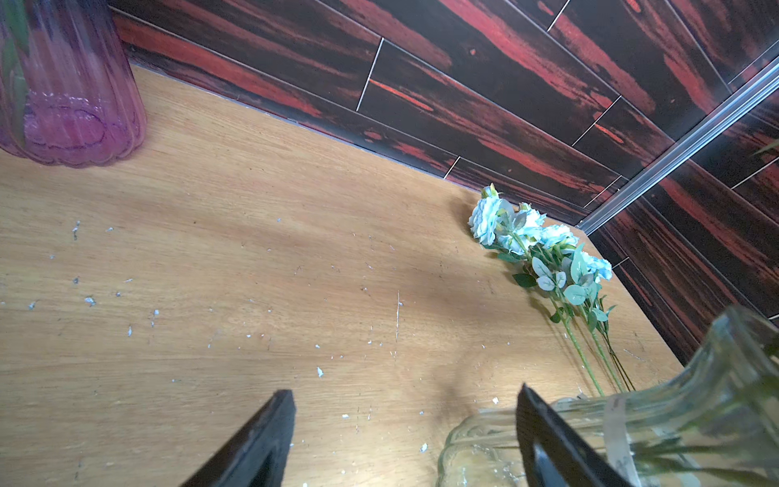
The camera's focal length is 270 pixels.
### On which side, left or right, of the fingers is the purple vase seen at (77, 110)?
Left

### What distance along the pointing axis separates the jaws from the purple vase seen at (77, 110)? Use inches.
6.8 inches

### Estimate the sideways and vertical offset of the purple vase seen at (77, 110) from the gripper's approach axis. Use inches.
9.9 inches to the left and 3.2 inches up

